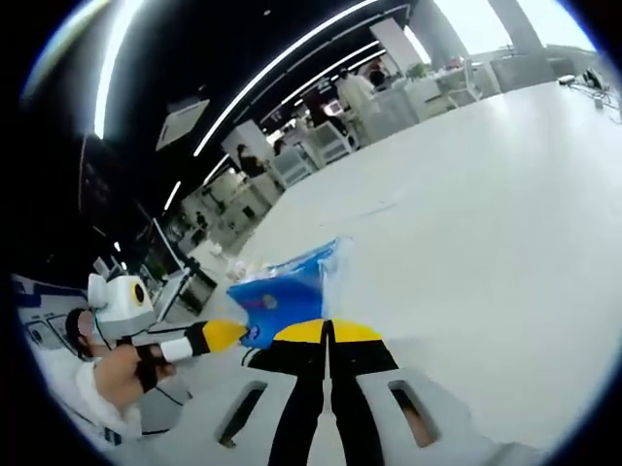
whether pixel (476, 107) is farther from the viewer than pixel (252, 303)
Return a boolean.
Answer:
True
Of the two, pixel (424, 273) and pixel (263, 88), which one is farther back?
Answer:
Pixel (263, 88)
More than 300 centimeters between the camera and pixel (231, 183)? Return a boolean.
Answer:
True
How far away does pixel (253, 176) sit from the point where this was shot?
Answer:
363 centimeters
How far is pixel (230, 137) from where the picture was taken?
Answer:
433 centimeters
